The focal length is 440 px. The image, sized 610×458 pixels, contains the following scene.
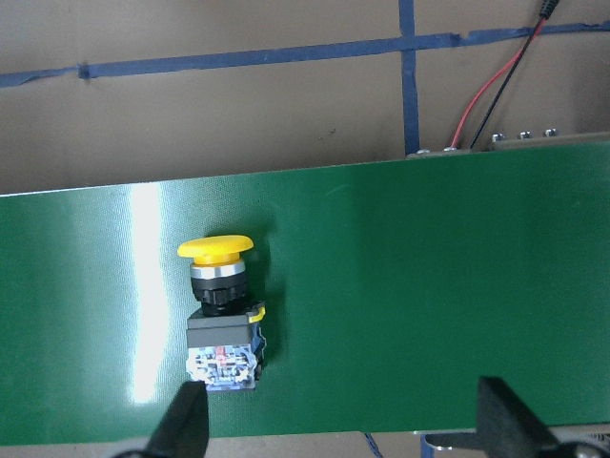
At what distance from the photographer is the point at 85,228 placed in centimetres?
26.1

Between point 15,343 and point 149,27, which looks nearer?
point 15,343

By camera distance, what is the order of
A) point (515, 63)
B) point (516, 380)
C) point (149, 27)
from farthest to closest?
point (149, 27) > point (515, 63) > point (516, 380)

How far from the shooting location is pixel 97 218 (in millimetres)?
260

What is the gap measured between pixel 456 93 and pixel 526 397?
199 millimetres

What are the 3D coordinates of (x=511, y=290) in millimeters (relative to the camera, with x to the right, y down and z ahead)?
(112, 34, 242)

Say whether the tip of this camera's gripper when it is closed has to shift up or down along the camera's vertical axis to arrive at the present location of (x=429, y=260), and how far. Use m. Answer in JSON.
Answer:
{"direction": "up", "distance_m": 0.040}

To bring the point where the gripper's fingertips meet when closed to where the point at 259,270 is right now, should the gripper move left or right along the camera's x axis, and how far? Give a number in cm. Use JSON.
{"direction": "left", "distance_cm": 3.9}

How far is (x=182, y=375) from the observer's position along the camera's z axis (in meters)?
0.259

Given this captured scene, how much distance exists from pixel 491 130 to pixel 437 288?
0.433 feet

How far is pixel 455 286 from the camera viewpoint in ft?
0.803

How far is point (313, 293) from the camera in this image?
0.825 ft

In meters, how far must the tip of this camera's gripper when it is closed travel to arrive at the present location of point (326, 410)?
0.102

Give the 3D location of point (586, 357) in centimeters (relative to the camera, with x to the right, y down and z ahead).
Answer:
(15.2, 7.0, 23.9)

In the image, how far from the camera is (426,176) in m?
0.244

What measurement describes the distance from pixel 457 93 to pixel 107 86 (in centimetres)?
25.4

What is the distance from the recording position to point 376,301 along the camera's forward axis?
0.249 meters

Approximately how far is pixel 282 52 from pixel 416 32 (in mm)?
95

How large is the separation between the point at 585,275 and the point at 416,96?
15.7cm

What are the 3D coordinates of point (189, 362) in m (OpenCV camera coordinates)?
(-0.061, 0.069, 0.231)

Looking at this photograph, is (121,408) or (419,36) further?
(419,36)

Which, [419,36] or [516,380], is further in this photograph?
[419,36]

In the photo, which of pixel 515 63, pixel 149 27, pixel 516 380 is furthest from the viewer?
pixel 149 27

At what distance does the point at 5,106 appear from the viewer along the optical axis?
335 mm

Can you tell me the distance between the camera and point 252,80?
0.320m

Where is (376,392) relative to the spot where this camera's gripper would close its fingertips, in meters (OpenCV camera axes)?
(0.027, 0.034, 0.089)

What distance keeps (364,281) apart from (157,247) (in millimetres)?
121
